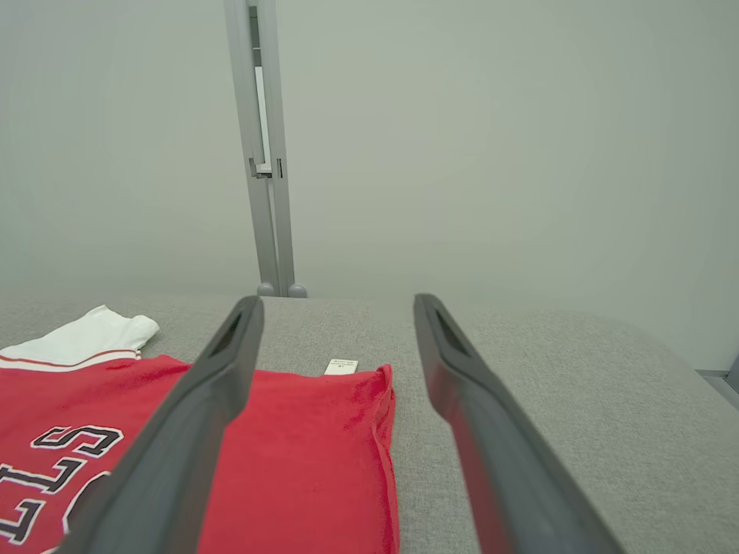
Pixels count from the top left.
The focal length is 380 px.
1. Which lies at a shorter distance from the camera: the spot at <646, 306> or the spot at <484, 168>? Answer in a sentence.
Comparing how far the spot at <646, 306> and the spot at <484, 168> are from the camera, the nearer is the spot at <484, 168>.
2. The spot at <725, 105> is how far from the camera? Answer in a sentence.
The distance between the lens and the spot at <725, 105> is 639 millimetres.
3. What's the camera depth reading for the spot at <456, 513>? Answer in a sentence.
The distance between the lens and the spot at <456, 513> is 247 millimetres.
